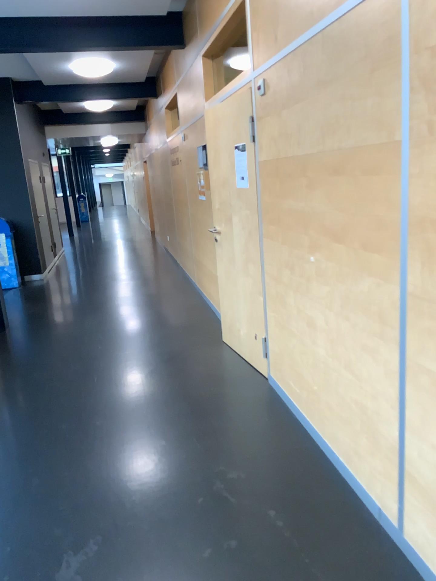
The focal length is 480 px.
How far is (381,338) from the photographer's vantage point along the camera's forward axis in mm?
1836

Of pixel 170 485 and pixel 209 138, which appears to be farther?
pixel 209 138

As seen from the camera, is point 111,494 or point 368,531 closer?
point 368,531

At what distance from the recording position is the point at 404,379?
173 cm

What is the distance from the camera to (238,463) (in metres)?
2.53

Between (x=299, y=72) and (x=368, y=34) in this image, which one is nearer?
(x=368, y=34)

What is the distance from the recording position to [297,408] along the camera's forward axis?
2965 millimetres

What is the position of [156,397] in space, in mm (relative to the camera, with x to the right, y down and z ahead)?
(-424, 794, 3365)

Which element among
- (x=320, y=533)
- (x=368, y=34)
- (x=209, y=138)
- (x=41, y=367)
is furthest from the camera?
(x=41, y=367)

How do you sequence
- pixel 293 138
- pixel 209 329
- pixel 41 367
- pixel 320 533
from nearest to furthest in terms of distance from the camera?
pixel 320 533, pixel 293 138, pixel 41 367, pixel 209 329

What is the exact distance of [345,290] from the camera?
210cm

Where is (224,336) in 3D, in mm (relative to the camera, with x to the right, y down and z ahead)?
(70, 467, 4320)

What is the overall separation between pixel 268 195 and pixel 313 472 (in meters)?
1.63

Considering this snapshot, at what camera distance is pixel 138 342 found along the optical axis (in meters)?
4.48

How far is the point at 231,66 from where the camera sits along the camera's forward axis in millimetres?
4199

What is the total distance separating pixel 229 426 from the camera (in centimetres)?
291

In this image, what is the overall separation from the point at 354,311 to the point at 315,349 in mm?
553

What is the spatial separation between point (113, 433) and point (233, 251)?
5.55ft

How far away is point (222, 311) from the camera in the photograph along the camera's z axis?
428cm

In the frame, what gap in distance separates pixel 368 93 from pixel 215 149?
2.11 metres

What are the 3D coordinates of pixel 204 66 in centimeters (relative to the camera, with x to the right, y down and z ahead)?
(-12, -203, 447)

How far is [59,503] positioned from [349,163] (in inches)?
80.7

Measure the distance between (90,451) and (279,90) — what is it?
227cm
